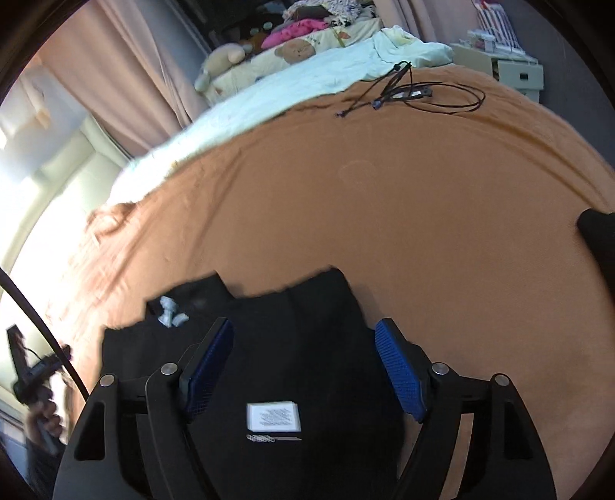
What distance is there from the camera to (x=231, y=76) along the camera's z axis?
3.348 feet

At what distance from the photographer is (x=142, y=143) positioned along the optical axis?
119.3cm

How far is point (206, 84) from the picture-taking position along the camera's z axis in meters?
0.98

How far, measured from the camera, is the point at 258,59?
3.169 ft

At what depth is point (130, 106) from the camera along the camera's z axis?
3.165 ft

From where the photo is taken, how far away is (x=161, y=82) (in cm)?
89.3
